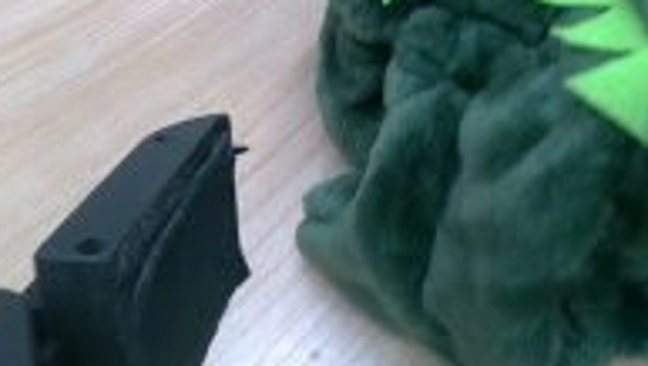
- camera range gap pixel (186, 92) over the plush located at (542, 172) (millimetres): 111
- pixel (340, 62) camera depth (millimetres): 208
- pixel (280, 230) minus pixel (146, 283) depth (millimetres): 150
